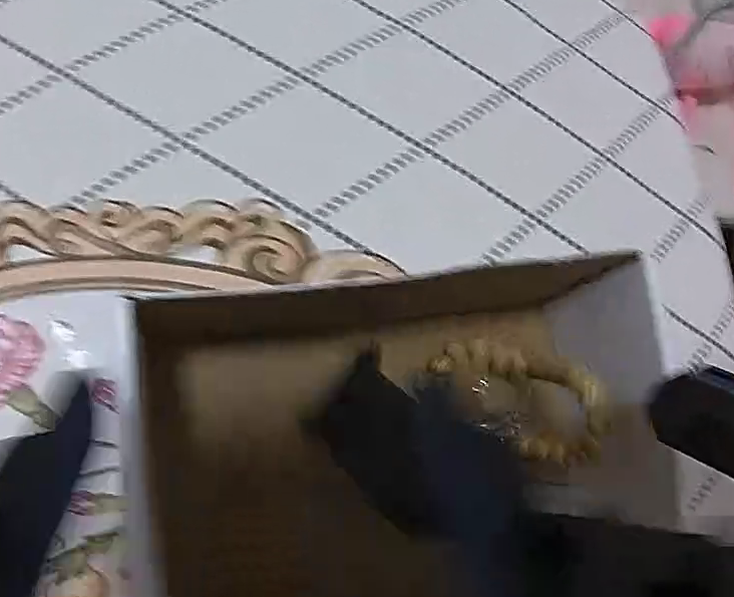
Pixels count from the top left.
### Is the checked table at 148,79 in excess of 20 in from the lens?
No

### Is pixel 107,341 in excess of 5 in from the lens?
Yes

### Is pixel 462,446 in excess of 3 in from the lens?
Yes

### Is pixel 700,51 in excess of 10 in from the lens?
Yes

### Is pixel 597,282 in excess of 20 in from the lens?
No

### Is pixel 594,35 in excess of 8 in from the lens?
Yes

